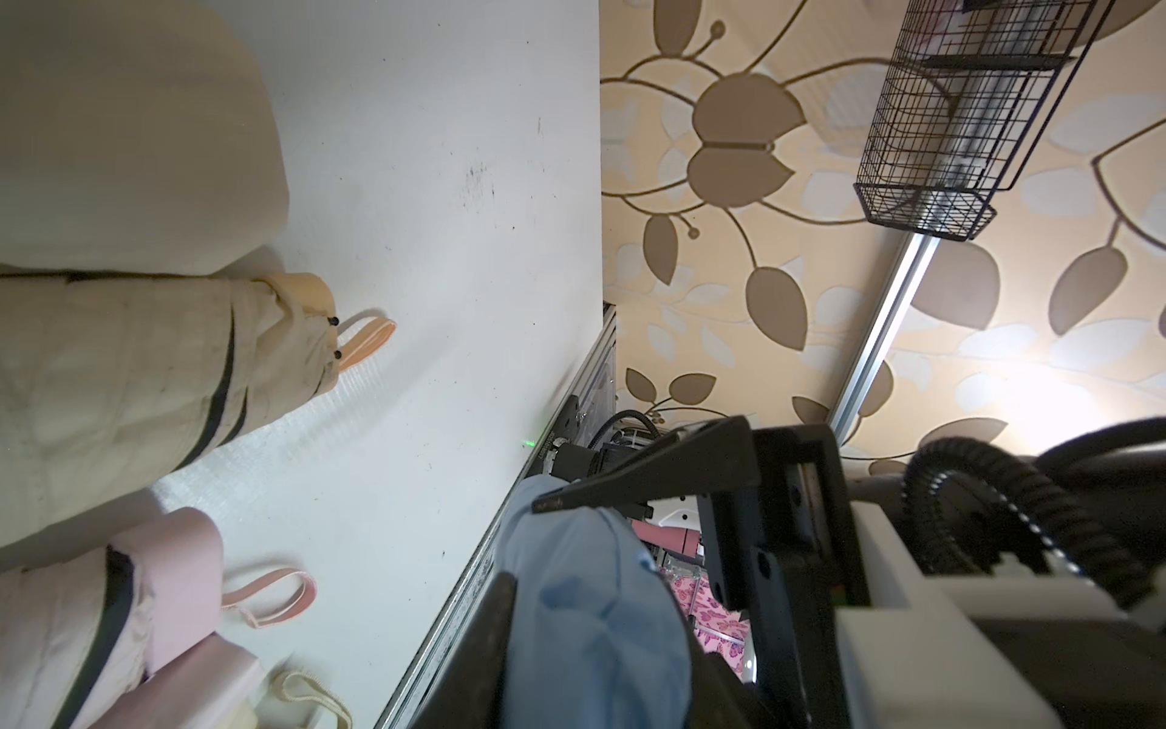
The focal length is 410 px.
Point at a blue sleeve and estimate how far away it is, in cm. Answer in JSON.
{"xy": [597, 657], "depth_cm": 6.8}
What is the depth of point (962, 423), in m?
0.63
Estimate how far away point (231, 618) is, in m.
0.19
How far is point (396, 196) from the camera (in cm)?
23.5
